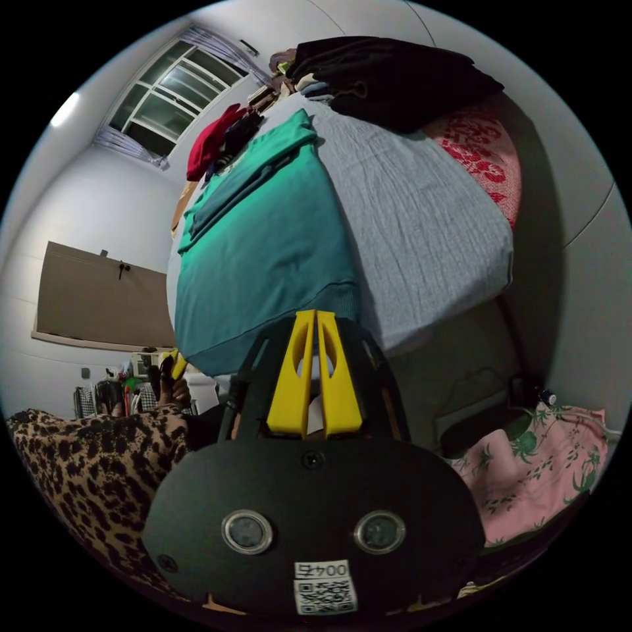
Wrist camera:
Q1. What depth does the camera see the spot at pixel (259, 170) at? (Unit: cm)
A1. 34.7

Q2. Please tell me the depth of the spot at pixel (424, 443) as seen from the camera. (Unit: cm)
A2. 76.3

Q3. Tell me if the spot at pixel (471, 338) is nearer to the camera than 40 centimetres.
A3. nope

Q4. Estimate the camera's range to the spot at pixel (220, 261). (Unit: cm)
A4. 38.9

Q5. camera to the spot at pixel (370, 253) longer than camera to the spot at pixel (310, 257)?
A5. nope

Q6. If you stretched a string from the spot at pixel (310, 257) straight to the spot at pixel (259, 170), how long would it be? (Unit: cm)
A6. 31.5

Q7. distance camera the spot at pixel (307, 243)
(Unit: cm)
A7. 26.2

